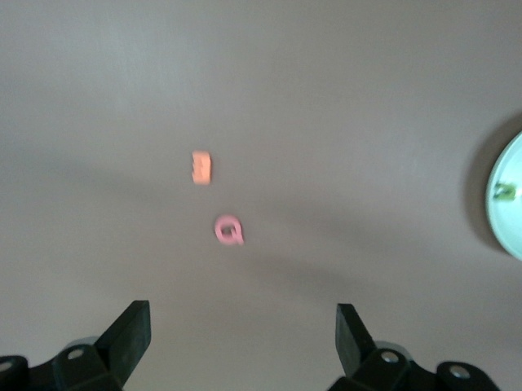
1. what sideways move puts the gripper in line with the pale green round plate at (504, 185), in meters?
For the pale green round plate at (504, 185): 0.313 m to the right.
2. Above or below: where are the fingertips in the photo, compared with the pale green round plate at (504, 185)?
In the photo, the fingertips are below the pale green round plate at (504, 185).
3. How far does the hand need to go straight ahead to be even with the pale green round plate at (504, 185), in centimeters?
23.6 cm ahead.
